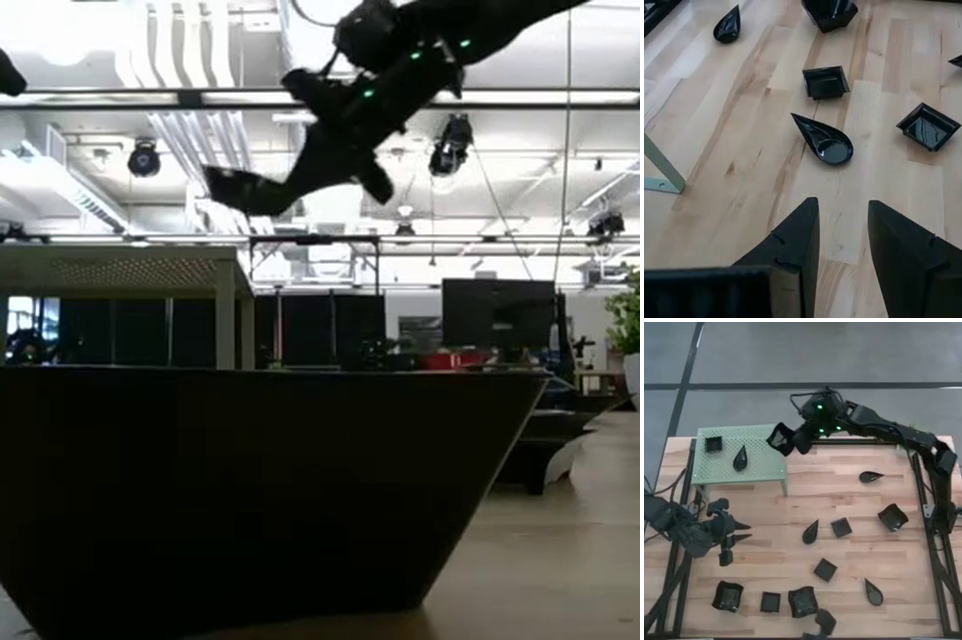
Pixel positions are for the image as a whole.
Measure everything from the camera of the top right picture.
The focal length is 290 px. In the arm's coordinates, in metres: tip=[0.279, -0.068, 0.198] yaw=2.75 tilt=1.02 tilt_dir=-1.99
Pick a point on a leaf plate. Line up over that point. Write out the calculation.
Leaf plate: at (822, 140)
Going straight down, the gripper lands at: (821, 314)
Error right in the picture ≈ 0.001 m
Error up in the picture ≈ 0.195 m
Picture right, in the arm's axes = (cos(yaw), sin(yaw)) = (cos(2.75), sin(2.75)) = (-0.924, 0.382)
Picture up, in the arm's axes = (-sin(yaw), cos(yaw)) = (-0.382, -0.924)
Move = error right × picture right + error up × picture up = 0.001 × (-0.924, 0.382) + 0.195 × (-0.382, -0.924) = (-0.075, -0.180) m
Target = tip + move = (0.279, -0.068) + (-0.075, -0.180) = (0.204, -0.248) m
Distance to move = √((-0.075)² + (-0.180)²) = 0.195 m
Lined up before the move (within 0.02 m)? 0.195 ≥ 0.02, so no
